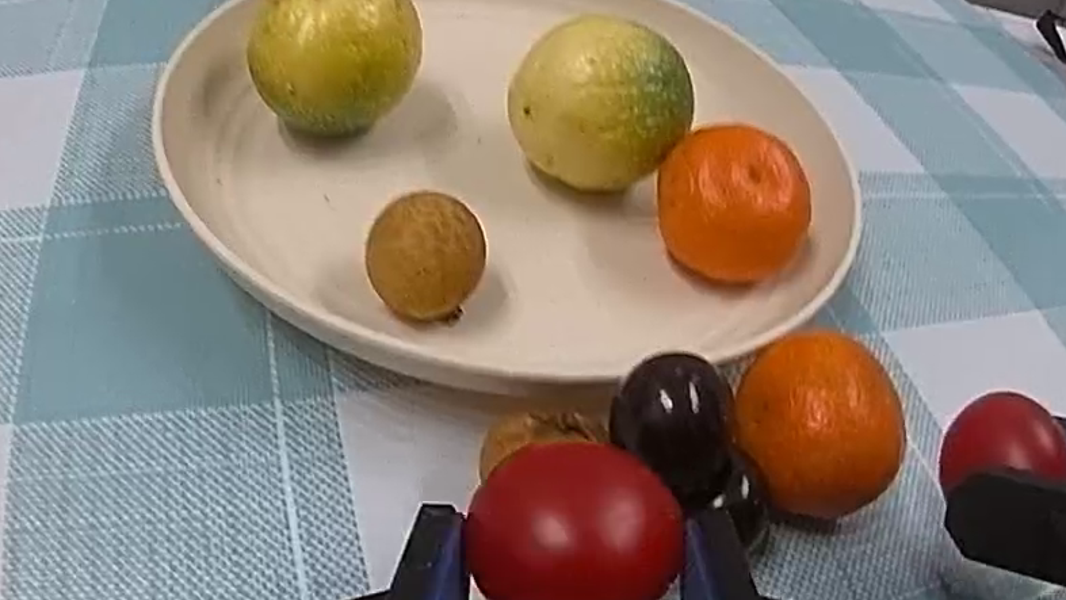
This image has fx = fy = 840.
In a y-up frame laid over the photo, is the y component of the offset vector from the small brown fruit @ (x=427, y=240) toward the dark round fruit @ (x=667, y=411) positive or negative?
negative
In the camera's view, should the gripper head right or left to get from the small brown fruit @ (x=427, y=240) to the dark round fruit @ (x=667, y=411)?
right
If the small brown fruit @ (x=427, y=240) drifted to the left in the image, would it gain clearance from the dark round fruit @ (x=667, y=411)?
yes
